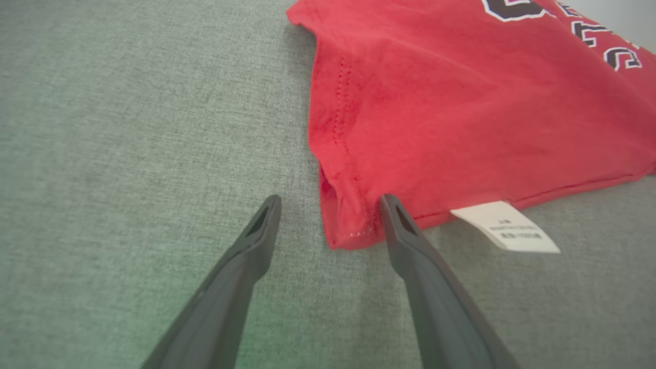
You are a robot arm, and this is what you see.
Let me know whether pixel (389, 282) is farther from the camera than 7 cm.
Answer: Yep
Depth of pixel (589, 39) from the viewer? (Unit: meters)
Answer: Its depth is about 0.188 m.
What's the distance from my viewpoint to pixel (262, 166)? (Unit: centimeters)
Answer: Somewhere near 10.9 cm.
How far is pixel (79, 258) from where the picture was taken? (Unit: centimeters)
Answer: Depth: 8.5 cm.
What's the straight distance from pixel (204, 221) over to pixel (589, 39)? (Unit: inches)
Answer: I'd say 12.2 in.
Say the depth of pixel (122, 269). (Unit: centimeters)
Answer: Roughly 8.7 cm.
